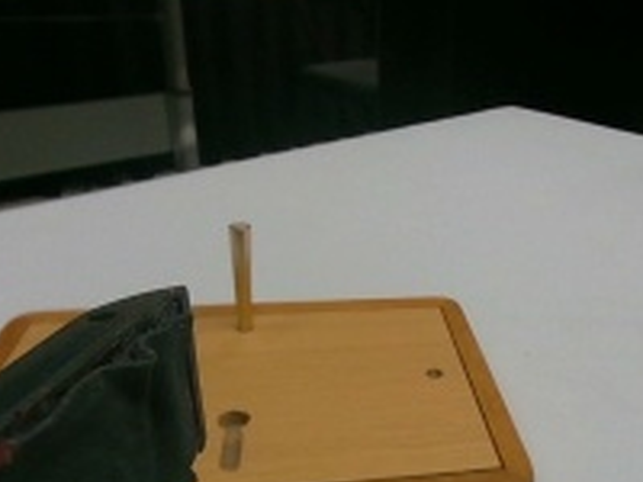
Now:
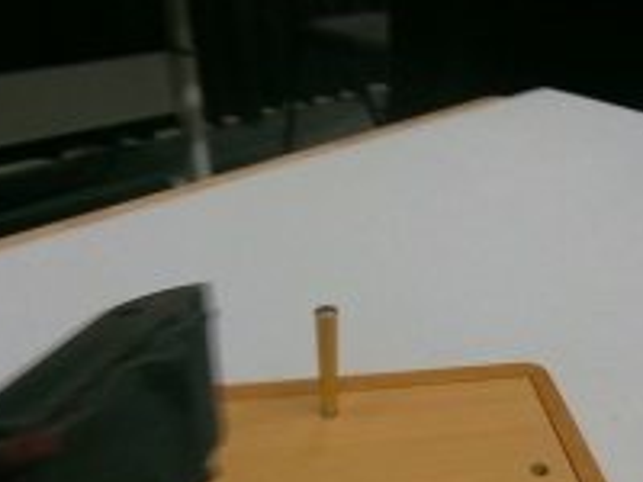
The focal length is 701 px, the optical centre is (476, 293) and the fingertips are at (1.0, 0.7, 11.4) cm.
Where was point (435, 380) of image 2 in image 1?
[350, 307]
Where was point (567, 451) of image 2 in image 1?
[463, 360]
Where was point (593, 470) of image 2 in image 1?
[485, 375]
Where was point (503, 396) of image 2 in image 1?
[411, 320]
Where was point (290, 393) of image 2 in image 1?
[211, 314]
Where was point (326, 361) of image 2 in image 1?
[241, 280]
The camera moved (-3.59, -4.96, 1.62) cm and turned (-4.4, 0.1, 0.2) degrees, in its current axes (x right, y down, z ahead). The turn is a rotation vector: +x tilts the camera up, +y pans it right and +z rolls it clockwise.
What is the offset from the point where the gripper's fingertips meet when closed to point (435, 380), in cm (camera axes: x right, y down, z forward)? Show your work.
Same point in image 1: (350, 307)
Lens distortion: small
Corrected for the turn = (350, 307) rotated by (4.4, -0.1, -0.2) degrees = (349, 254)
Parallax in y = 254 − 380 = -126 px
Pixels from centre = 254 − 293 = -39 px
Depth = (focal length × move down − pixels from centre × move ahead) / parallax = (701 × (-4.96) − (-39) × 1.62) / (-126) = (-3476.96 − (-63.18)) / (-126) = -3413.78 / (-126) = 27.1 cm
Right of the camera = (x − centre x) × depth / focal length = (435 − 476) × 27.1 / 701 = -1.6 cm
Down from the camera = (y − centre y) × depth / focal length = (380 − 293) × 27.1 / 701 = 3.4 cm
Offset = (right, down, depth) − fingertips = (-1.6, 3.4, 27.1) − (1.0, 0.7, 11.4) = (-2.6, 2.7, 15.7) cm
Between the fingers? no
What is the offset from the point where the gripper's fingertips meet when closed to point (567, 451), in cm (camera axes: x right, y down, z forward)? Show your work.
Same point in image 1: (463, 360)
Lens distortion: small
Corrected for the turn = (463, 360) rotated by (4.4, -0.1, -0.2) degrees = (462, 306)
Parallax in y = 306 − 451 = -145 px
Pixels from centre = 306 − 293 = 13 px
Depth = (focal length × move down − pixels from centre × move ahead) / parallax = (701 × (-4.96) − 13 × 1.62) / (-145) = (-3476.96 − 21.06) / (-145) = -3498.02 / (-145) = 24.1 cm
Right of the camera = (x − centre x) × depth / focal length = (567 − 476) × 24.1 / 701 = 3.1 cm
Down from the camera = (y − centre y) × depth / focal length = (451 − 293) × 24.1 / 701 = 5.4 cm
Offset = (right, down, depth) − fingertips = (3.1, 5.4, 24.1) − (1.0, 0.7, 11.4) = (2.1, 4.7, 12.7) cm
Between the fingers? no
